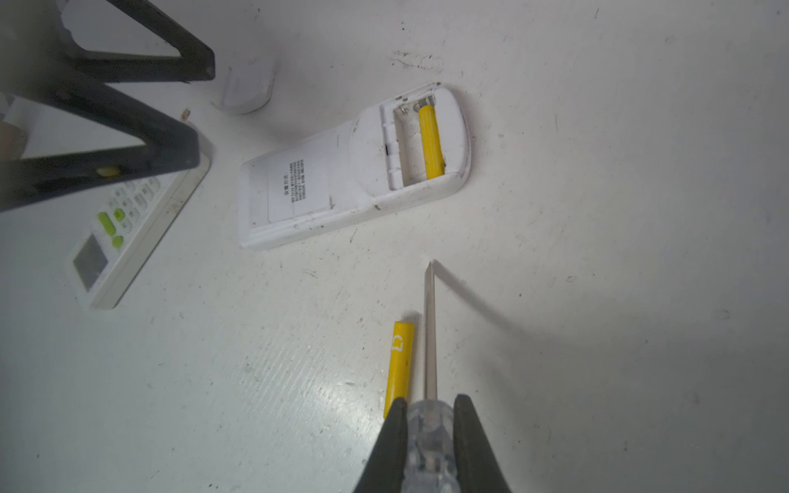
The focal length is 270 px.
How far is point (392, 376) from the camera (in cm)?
13.1
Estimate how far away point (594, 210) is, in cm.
12.6
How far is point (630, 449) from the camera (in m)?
0.106
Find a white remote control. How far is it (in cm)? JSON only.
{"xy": [325, 187], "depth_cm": 15.9}
